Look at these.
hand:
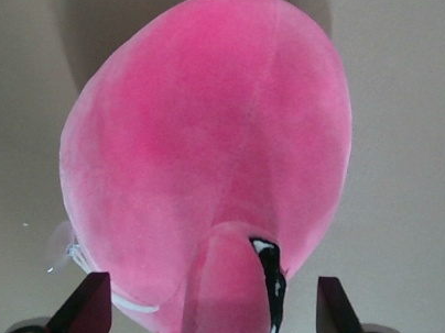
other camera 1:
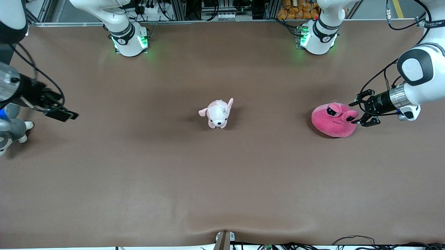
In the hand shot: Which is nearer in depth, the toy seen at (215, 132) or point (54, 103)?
toy seen at (215, 132)
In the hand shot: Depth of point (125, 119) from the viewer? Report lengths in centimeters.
16.7
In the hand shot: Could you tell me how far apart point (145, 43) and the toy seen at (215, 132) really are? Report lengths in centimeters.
5.4
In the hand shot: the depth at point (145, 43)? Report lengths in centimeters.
17.7
